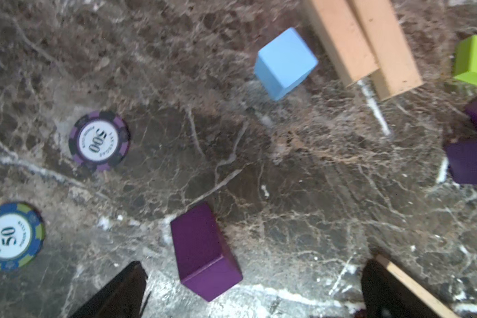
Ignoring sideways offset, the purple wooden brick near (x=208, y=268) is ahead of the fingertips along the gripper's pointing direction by 0.027 m.
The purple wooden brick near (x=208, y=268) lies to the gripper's left.
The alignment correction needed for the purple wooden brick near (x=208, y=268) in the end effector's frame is 0.026 m left and 0.035 m down.
